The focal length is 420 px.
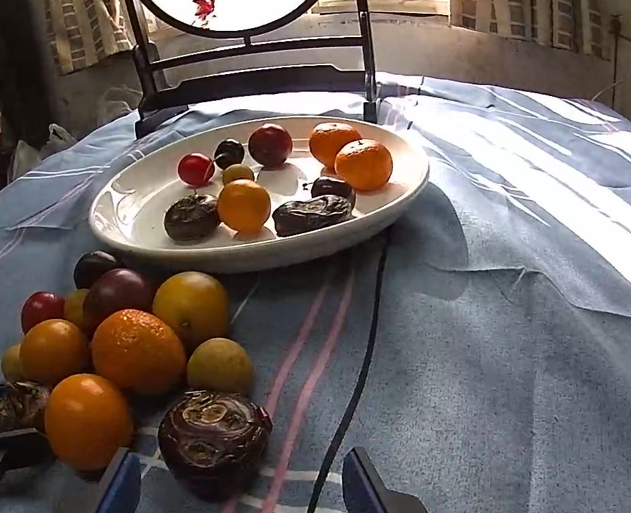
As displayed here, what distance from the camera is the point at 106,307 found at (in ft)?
0.612

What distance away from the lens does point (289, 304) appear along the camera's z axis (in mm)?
223

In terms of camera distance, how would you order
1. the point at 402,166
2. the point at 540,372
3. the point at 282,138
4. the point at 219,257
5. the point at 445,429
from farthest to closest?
1. the point at 282,138
2. the point at 402,166
3. the point at 219,257
4. the point at 540,372
5. the point at 445,429

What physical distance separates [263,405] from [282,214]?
11.9 centimetres

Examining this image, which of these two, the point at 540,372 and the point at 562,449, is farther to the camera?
the point at 540,372

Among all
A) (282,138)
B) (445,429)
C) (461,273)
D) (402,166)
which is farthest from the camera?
(282,138)

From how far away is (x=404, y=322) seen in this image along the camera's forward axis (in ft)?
0.655

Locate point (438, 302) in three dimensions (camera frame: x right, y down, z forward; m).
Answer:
(0.064, 0.021, 0.211)

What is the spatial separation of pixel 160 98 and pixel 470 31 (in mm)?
917

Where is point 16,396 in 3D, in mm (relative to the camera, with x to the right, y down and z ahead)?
(-135, 58, 148)

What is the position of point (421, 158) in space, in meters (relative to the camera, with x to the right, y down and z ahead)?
(0.079, -0.075, 0.303)

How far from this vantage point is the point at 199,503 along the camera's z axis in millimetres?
127

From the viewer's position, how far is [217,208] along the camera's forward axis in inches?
10.86

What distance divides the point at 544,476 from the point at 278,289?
0.165 m

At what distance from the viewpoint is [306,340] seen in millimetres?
197

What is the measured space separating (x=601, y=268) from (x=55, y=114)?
187.8 centimetres

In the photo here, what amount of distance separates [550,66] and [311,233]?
3.950 feet

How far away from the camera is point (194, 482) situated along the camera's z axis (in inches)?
4.87

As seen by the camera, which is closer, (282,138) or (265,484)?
(265,484)

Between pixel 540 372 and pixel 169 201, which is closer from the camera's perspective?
pixel 540 372

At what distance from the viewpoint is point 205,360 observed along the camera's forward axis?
16.3cm

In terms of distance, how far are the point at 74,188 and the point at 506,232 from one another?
442mm

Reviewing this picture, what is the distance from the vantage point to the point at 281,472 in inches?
5.38
